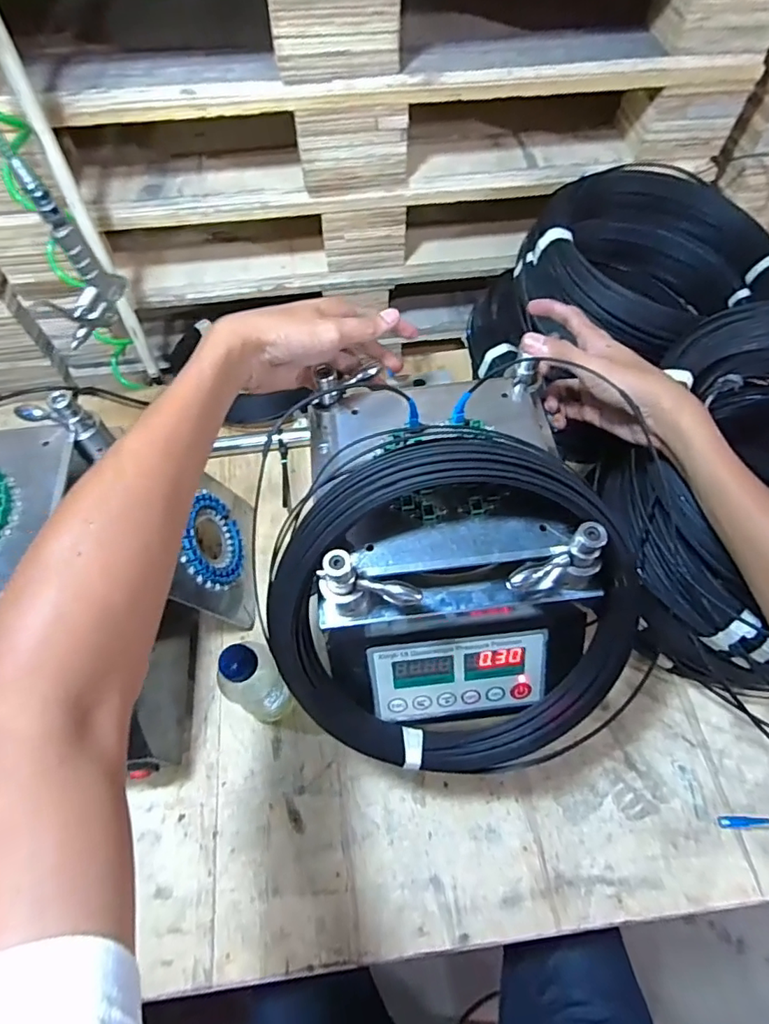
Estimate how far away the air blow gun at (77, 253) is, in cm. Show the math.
Opposite edges: (6, 149), (77, 349)
Physical size ≈ 21.7 cm
Size in the image = sqrt((77 - 6)^2 + (349 - 149)^2) = 212 px
Focal length ≈ 530 px
Distance = focal length * physical size / size in the image = 530 * 21.7 / 212 = 54.2 cm
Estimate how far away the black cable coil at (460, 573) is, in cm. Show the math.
Opposite edges: (267, 599), (639, 599)
Physical size ≈ 30.2 cm
Size in the image = 639 - 267 = 372 px
Distance = focal length * physical size / size in the image = 530 * 30.2 / 372 = 43.0 cm
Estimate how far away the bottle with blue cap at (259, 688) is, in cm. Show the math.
Opposite edges: (231, 644), (271, 724)
Physical size ≈ 8.9 cm
Size in the image = sqrt((271 - 231)^2 + (724 - 644)^2) = 89 px
Distance = focal length * physical size / size in the image = 530 * 8.9 / 89 = 53.0 cm
